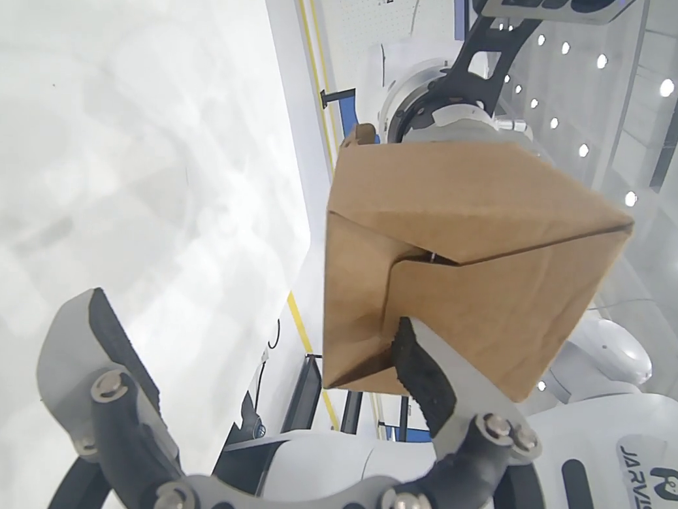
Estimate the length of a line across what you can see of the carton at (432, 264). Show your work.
Actual span ≈ 8.3 cm
Edges: (325, 258), (604, 275)
Span in pixels = sqrt((604 - 325)^2 + (275 - 258)^2) = 280 px
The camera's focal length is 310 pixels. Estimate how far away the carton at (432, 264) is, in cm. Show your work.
Depth = focal length * actual span / span in pixels = 310 * 8.3 / 280 = 9.2 cm
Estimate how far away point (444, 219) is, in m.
0.09
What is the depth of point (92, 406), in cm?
7.1
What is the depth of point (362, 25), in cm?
220.2
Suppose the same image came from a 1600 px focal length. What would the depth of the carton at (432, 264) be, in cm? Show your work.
Depth = focal length * actual span / span in pixels = 1600 * 8.3 / 280 = 47.4 cm
